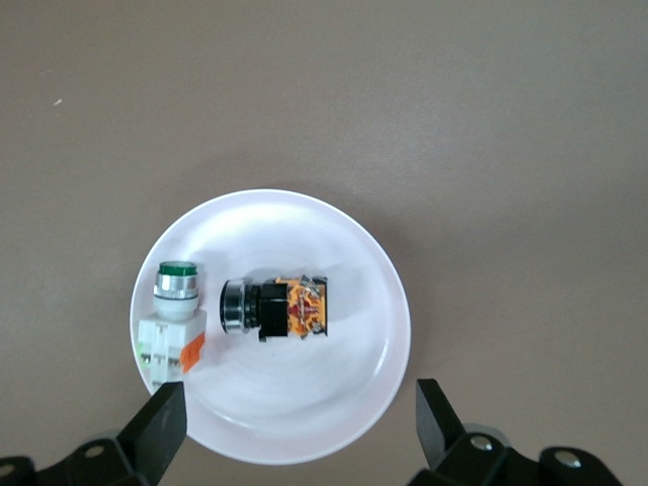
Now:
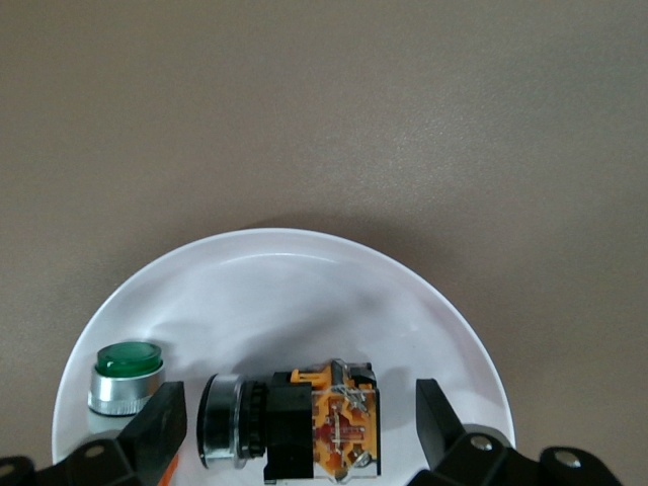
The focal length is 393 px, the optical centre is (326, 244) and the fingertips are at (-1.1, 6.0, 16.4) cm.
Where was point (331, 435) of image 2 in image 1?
[298, 312]
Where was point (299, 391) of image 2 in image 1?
[279, 290]
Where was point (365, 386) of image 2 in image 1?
[319, 284]
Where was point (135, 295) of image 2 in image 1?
[180, 231]
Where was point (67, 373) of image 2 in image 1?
[139, 277]
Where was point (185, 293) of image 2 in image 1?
[211, 232]
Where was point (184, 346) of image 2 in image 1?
[210, 265]
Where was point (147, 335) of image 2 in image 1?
[187, 257]
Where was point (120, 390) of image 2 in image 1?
[174, 284]
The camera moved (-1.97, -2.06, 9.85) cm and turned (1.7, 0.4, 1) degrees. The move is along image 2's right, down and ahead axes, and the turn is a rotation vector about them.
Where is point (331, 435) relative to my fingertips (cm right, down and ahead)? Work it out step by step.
In image 1: (298, 312)
Lens distortion: small
With the camera's turn undone = (298, 312) rotated by (-1.7, -0.4, -1) degrees = (296, 325)
Shift in y = 325 − 435 = -110 px
Pixels from centre = 325 − 244 = 81 px
Depth = (focal length × move down − pixels from centre × move ahead) ÷ shift = (393 × (-2.06) − 81 × 9.85) ÷ (-110) = (-809.58 − 797.85) ÷ (-110) = -1607.43 ÷ (-110) = 14.6 cm
Right of the camera = (x − centre x) × depth ÷ focal length = (331 − 326) × 14.6 ÷ 393 = 0.2 cm
Down from the camera = (y − centre y) × depth ÷ focal length = (435 − 244) × 14.6 ÷ 393 = 7.1 cm
From the fingertips = (right, down, depth) − fingertips = (0.2, 7.1, 14.6) − (-1.1, 6.0, 16.4) = (1.3, 1.1, -1.8) cm
Between the fingers? yes
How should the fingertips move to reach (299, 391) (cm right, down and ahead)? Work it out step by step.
In image 1: (279, 290)
Lens distortion: small
With the camera's turn undone = (279, 290) rotated by (-1.7, -0.4, -1) degrees = (277, 303)
Shift in y = 303 − 391 = -88 px
Pixels from centre = 303 − 244 = 59 px
Depth = (focal length × move down − pixels from centre × move ahead) ÷ shift = (393 × (-2.06) − 59 × 9.85) ÷ (-88) = (-809.58 − 581.15) ÷ (-88) = -1390.73 ÷ (-88) = 15.8 cm
Right of the camera = (x − centre x) × depth ÷ focal length = (299 − 326) × 15.8 ÷ 393 = -1.1 cm
Down from the camera = (y − centre y) × depth ÷ focal length = (391 − 244) × 15.8 ÷ 393 = 5.9 cm
From the fingertips = (right, down, depth) − fingertips = (-1.1, 5.9, 15.8) − (-1.1, 6.0, 16.4) = (0.0, -0.1, -0.6) cm
Between the fingers? yes
